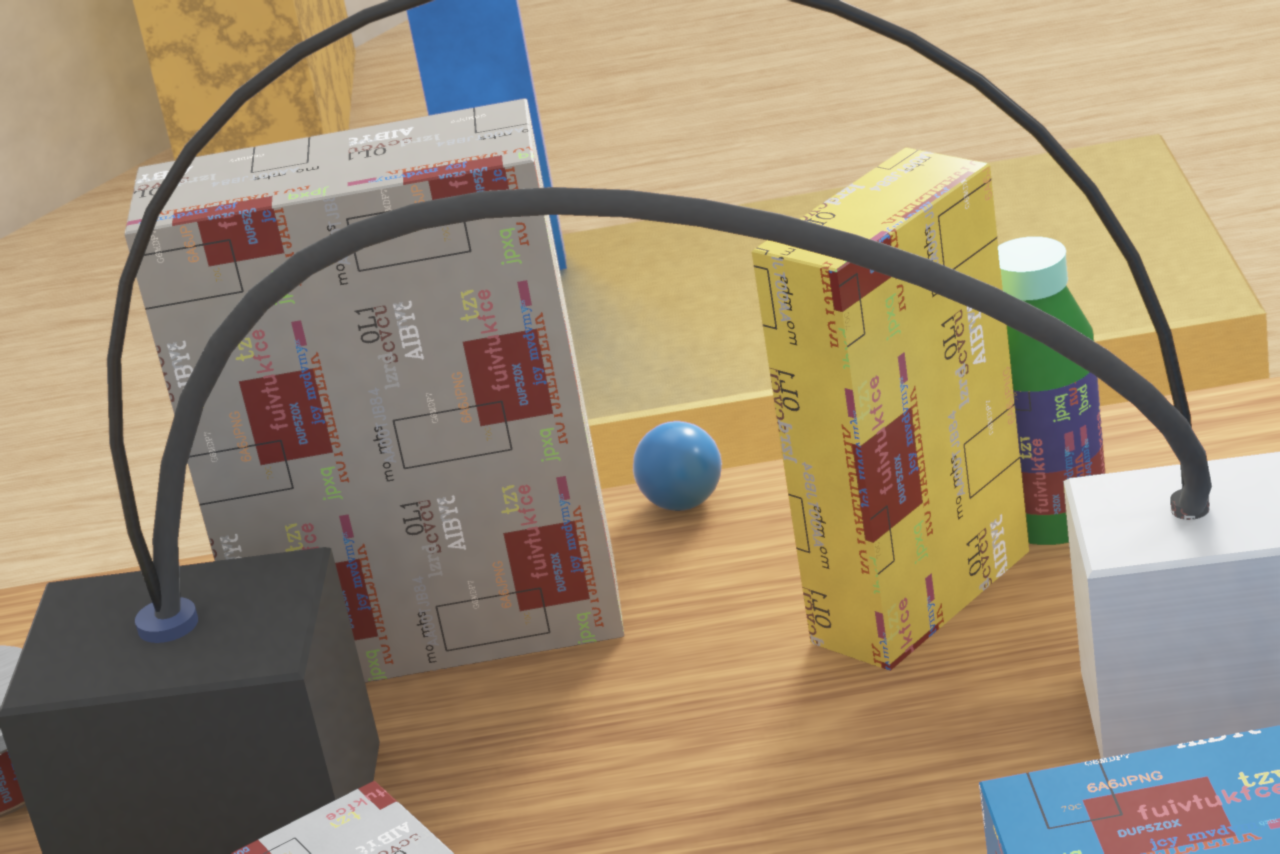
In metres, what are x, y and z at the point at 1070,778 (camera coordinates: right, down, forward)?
(0.135, 0.110, 0.848)

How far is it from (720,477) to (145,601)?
11.30 inches

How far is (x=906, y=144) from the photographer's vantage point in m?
3.451

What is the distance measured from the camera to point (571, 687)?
1090 millimetres

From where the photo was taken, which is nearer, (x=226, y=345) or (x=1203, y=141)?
(x=226, y=345)

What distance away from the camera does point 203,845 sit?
99.1 centimetres

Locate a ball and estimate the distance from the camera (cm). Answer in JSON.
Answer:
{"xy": [677, 466], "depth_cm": 117.2}

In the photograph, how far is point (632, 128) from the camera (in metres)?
3.635

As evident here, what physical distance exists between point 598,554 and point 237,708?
0.191 metres

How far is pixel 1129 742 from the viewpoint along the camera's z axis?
38.42 inches

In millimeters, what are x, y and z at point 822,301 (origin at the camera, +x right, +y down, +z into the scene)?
(67, -46, 991)

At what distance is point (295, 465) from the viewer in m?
1.064

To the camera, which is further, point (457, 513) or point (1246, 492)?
point (457, 513)

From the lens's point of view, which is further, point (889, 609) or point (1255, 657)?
point (889, 609)

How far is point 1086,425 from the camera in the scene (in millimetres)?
1104

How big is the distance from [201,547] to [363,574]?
1787 millimetres

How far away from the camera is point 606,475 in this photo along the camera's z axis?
2.384 m

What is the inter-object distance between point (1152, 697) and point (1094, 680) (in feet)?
0.071
